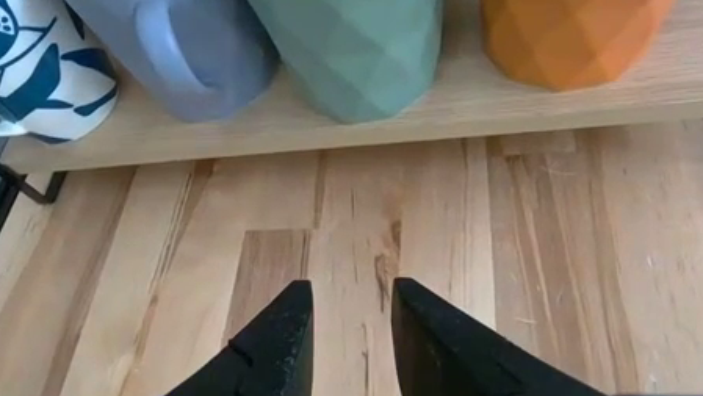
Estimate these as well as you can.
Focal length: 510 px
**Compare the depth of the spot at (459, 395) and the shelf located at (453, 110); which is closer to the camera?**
The spot at (459, 395).

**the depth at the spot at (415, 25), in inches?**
8.3 inches.

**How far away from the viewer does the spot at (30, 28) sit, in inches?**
9.0 inches.

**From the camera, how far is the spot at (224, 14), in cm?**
22.2 centimetres.

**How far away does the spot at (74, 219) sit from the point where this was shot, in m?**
0.317 metres.

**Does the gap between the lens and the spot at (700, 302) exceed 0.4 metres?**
Nope.

